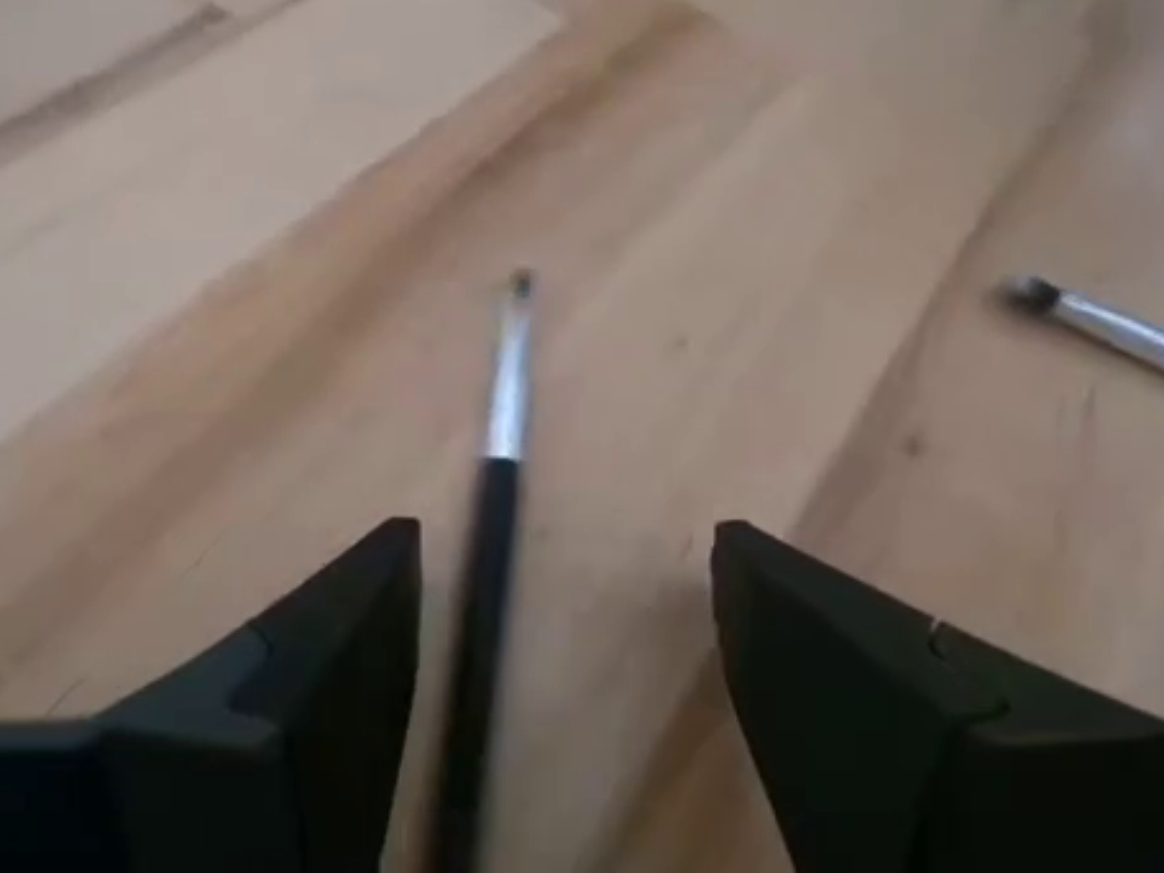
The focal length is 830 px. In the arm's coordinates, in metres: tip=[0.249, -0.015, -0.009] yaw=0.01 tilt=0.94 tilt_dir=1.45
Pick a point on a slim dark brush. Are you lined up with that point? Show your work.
Slim dark brush: pixel (495, 467)
Spot straight below the gripper: (560, 583)
Gap right in the picture: about -0.010 m
Gap up in the picture: about 0.017 m
Picture right, in the arm's axes = (cos(yaw), sin(yaw)) = (cos(0.01), sin(0.01)) = (1.000, 0.010)
Picture up, in the arm's axes = (-sin(yaw), cos(yaw)) = (-0.010, 1.000)
Move = gap right * picture right + gap up * picture up = -0.010 * (1.000, 0.010) + 0.017 * (-0.010, 1.000) = (-0.010, 0.017) m
New position = tip + move = (0.249, -0.015) + (-0.010, 0.017) = (0.239, 0.002) m
Distance to move = sqrt((-0.010)^2 + 0.017^2) = 0.01972 m
Lined up (within 0.02 m)? 0.01972 < 0.02, so yes
